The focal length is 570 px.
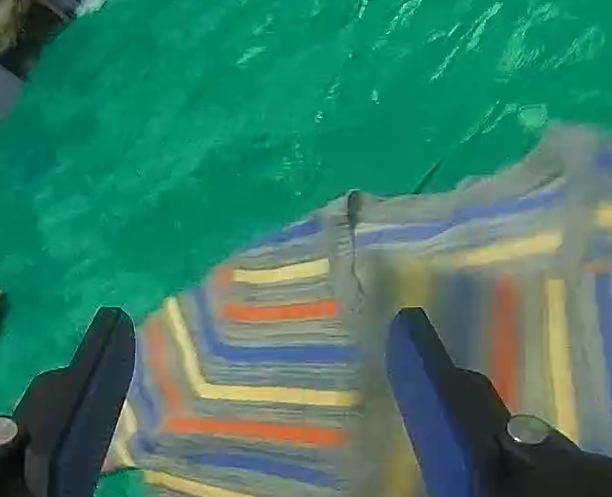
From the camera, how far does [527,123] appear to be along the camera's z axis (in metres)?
0.303

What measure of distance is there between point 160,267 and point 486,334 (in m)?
0.296

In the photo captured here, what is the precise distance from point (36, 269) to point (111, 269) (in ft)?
0.578

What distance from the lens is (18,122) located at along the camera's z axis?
1.051m

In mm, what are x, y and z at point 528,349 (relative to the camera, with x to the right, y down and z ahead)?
(105, 50, 251)

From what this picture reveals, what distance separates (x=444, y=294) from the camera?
292mm

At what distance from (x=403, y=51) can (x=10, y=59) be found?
6.534ft

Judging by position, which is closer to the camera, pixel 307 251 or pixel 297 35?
pixel 307 251

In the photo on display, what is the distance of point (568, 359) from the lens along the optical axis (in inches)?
9.28

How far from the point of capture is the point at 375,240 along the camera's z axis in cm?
33.5

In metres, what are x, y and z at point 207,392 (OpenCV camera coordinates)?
(-0.063, 0.097, 0.361)

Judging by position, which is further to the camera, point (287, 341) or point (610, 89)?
point (287, 341)

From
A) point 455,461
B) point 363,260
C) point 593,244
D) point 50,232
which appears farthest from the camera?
point 50,232

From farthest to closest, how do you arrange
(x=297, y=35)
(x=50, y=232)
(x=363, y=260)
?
(x=50, y=232), (x=297, y=35), (x=363, y=260)

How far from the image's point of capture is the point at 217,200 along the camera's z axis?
1.524 feet

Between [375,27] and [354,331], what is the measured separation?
265mm

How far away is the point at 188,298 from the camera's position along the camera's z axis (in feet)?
1.382

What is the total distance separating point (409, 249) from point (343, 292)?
0.048m

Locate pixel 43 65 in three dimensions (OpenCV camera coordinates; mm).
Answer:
(-635, -433, 1204)

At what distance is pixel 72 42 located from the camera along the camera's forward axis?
3.686 feet

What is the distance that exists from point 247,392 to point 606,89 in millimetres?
278

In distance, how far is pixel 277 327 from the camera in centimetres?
35.4

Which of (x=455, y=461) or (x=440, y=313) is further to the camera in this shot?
(x=440, y=313)
